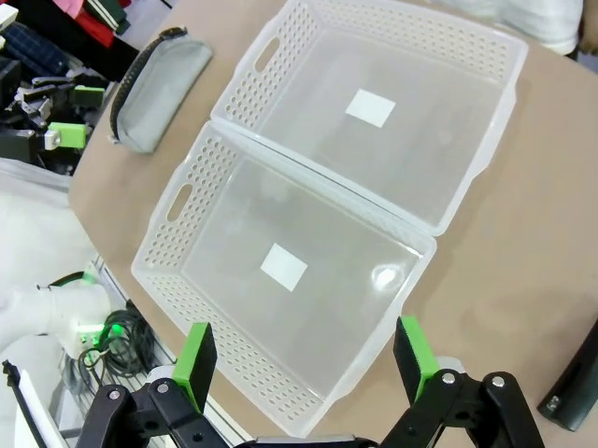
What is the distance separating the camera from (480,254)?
29.6 centimetres

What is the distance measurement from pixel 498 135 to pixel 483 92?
0.112m

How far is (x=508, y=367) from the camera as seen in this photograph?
264 millimetres

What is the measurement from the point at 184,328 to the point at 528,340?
13.90 inches

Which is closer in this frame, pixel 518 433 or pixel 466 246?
pixel 518 433

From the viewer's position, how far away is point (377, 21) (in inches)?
13.59

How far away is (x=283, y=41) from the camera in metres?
0.384

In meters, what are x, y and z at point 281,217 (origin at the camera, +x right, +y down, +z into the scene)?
(-0.025, -0.016, 0.386)

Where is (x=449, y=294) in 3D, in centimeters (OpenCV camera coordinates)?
(14.1, 6.1, 30.3)

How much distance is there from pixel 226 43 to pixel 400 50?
294 mm

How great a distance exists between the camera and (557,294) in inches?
10.05

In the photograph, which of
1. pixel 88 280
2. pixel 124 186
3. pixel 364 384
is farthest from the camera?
pixel 88 280

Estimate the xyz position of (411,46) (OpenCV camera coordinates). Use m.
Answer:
(0.130, -0.222, 0.350)

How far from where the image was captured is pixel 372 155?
1.164 feet

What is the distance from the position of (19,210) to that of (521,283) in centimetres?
178.4

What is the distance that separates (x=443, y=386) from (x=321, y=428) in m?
0.298

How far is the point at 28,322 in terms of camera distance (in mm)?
503

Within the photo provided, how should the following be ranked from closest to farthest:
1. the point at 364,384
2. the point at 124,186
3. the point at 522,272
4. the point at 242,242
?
the point at 522,272 → the point at 364,384 → the point at 242,242 → the point at 124,186

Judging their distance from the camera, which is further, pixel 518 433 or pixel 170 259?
pixel 170 259

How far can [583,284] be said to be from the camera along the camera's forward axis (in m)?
0.244

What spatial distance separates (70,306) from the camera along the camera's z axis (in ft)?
1.999

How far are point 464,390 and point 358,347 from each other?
9.57 inches

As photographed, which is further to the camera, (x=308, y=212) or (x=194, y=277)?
(x=194, y=277)
